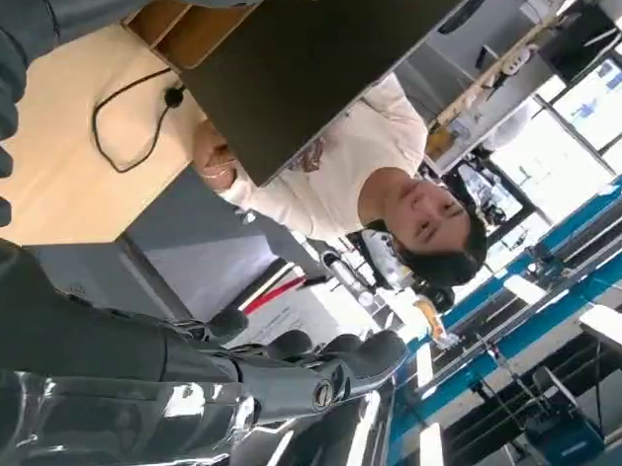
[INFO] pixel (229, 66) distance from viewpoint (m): 0.43
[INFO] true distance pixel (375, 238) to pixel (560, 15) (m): 1.73
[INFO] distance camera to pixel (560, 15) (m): 2.51
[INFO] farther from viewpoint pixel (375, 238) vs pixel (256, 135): pixel (375, 238)
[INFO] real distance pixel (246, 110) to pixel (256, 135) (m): 0.03
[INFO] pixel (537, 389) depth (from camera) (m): 2.14
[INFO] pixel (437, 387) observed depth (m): 4.60
